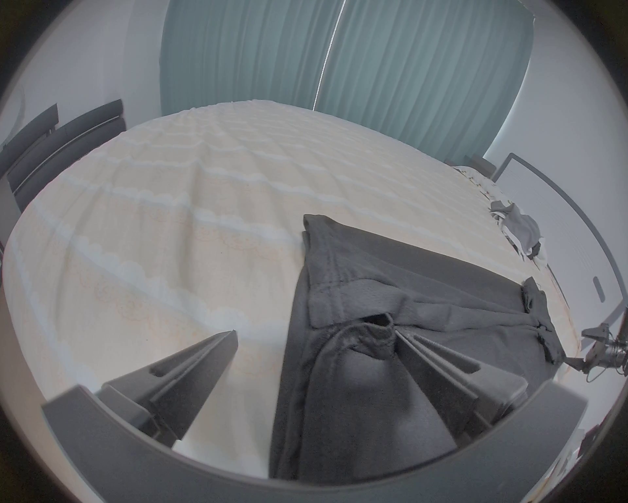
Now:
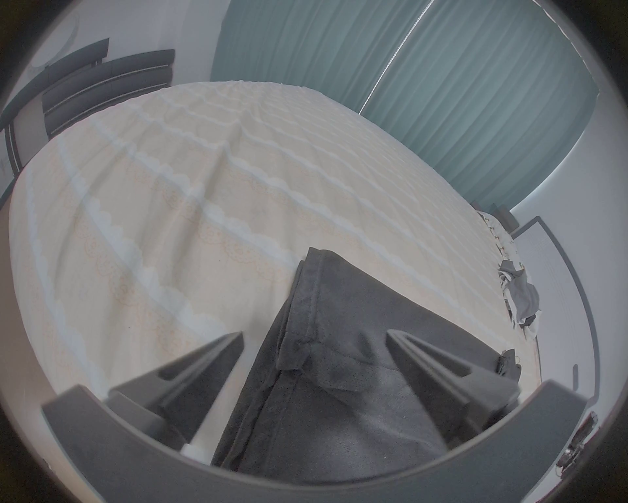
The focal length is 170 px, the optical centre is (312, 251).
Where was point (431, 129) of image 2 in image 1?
[384, 103]
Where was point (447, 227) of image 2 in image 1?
[427, 184]
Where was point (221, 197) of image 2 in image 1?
[207, 202]
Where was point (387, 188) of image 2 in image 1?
[359, 162]
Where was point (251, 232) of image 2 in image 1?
[244, 223]
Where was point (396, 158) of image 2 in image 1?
[359, 137]
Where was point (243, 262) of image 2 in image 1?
[244, 250]
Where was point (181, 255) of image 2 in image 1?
[182, 258]
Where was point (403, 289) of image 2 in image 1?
[405, 241]
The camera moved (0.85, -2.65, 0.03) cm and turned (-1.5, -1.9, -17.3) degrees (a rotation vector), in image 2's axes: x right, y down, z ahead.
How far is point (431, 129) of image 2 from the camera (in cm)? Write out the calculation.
In image 1: (384, 103)
Lens distortion: too large to triangulate
Depth ~ 97.8 cm
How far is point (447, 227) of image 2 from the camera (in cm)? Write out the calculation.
In image 1: (427, 184)
Lens distortion: too large to triangulate
Depth ~ 36.8 cm
